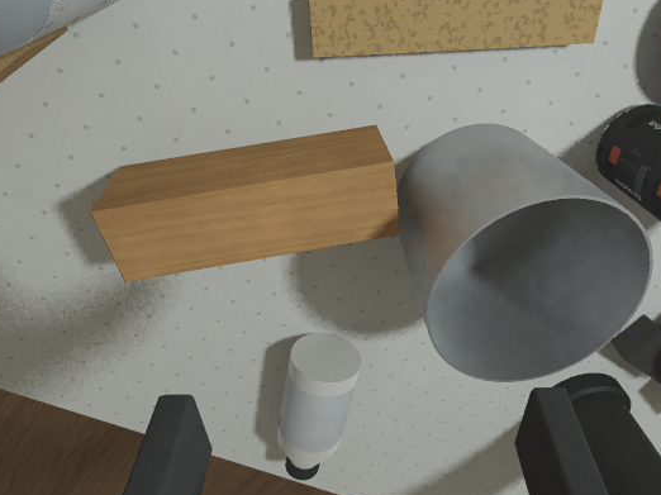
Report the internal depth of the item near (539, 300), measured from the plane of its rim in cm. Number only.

10.7

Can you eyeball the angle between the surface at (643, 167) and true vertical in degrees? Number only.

0

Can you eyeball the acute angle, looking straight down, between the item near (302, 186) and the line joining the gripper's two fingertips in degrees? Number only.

6

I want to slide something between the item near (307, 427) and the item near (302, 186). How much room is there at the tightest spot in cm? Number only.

10.4

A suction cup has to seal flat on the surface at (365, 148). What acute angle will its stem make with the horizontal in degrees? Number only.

0

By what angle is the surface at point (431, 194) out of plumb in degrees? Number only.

2

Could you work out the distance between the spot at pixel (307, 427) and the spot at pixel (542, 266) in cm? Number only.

20.6

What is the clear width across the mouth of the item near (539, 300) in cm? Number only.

11.4

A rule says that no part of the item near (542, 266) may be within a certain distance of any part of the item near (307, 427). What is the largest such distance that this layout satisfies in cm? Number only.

8.2

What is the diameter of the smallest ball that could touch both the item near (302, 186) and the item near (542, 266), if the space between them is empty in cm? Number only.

0.7

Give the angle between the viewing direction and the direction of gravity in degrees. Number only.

32

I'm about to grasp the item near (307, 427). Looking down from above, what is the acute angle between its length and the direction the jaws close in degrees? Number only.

78

